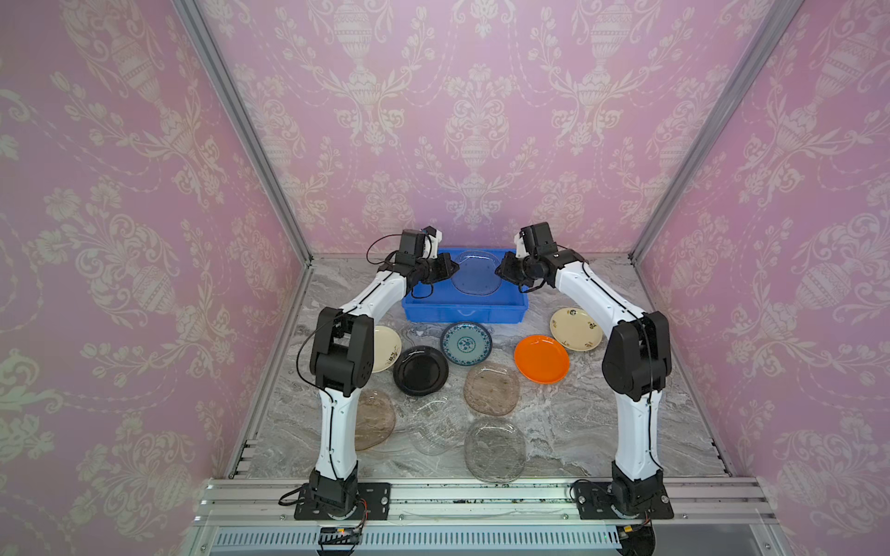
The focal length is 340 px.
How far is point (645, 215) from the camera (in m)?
1.141
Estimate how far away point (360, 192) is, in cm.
107.8
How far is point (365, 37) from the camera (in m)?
0.763
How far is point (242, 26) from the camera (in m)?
0.748
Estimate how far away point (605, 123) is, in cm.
90.2
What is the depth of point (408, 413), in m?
0.880
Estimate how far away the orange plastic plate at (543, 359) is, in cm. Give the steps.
Edges: (543, 334), (543, 384)
True span ≈ 13.5 cm
Span in pixels = 384 − 334 = 50 px
Distance from the camera = focal length × true span ÷ span in pixels = 340 × 13.5 ÷ 50 = 91.8 cm
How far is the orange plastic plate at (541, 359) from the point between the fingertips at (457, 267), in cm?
34.9
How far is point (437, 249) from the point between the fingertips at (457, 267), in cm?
10.5
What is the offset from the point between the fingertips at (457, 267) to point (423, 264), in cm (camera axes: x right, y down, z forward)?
-8.7, 0.0, -12.6
